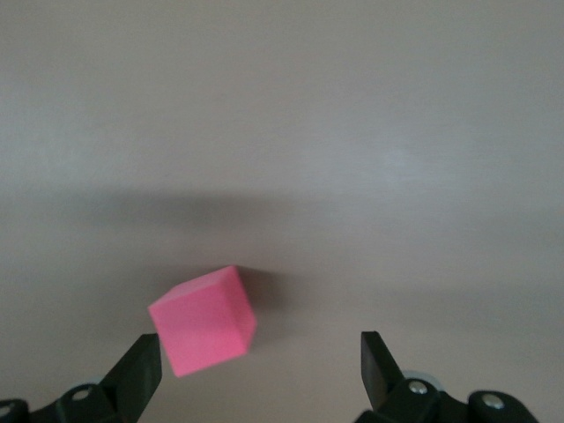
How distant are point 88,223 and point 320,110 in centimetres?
23.1

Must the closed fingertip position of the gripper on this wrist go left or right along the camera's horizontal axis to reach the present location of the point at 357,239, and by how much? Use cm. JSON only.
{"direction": "right", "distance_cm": 7.5}

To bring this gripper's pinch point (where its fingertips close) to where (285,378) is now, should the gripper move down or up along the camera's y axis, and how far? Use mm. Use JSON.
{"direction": "down", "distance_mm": 93}

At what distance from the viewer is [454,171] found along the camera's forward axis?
293 mm

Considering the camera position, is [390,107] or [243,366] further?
[243,366]

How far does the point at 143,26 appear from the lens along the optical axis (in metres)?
0.291

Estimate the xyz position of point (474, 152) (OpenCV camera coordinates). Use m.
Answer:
(0.164, -0.052, 0.291)

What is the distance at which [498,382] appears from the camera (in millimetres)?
307

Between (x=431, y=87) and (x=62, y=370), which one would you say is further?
(x=62, y=370)

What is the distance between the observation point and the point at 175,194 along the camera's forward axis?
0.992ft

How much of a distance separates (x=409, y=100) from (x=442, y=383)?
256 millimetres

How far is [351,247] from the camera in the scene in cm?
30.1

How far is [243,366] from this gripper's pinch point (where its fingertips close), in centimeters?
17.2

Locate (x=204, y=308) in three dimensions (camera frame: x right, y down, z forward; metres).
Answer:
(-0.056, 0.068, 0.242)

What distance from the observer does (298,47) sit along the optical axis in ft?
0.948

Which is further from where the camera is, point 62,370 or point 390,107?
point 62,370

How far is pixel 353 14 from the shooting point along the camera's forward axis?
285 millimetres

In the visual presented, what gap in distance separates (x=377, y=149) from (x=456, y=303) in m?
0.154

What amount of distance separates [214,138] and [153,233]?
0.332ft

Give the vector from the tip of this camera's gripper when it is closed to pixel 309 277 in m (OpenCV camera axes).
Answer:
(0.034, -0.002, 0.141)

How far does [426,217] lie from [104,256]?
291mm

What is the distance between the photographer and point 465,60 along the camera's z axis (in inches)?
11.24

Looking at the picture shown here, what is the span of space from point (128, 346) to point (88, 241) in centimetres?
10.4

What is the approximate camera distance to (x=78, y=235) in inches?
12.14

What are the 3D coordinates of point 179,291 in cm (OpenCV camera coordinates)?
(-8.2, 6.1, 26.5)
